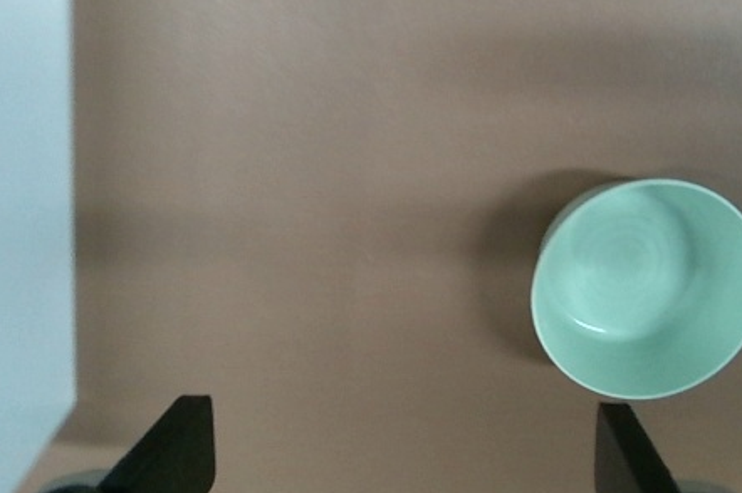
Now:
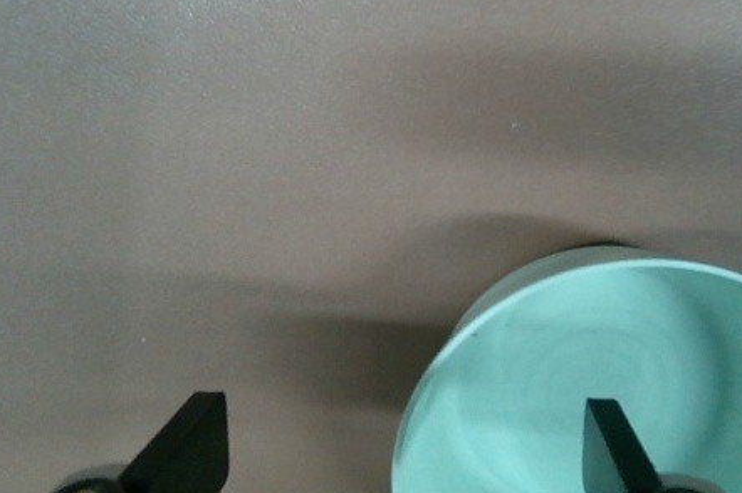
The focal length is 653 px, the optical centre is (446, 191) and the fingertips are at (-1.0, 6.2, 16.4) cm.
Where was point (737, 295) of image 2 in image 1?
[696, 200]
